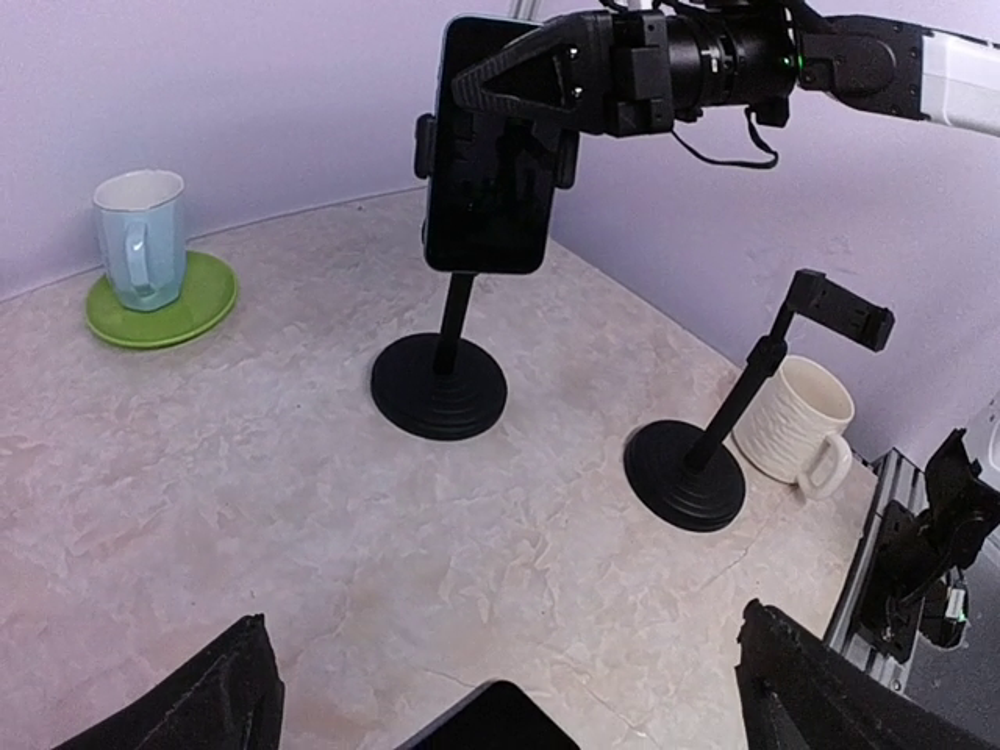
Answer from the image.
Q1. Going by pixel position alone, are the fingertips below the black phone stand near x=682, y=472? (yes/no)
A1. Yes.

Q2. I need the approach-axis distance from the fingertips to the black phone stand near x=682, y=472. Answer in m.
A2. 0.288

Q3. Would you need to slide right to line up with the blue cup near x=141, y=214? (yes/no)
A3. No.

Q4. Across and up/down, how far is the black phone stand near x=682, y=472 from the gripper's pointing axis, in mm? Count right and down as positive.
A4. [147, 173]

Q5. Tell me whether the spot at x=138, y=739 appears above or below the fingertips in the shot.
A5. Below.

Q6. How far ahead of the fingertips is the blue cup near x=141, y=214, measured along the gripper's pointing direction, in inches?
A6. 12.3

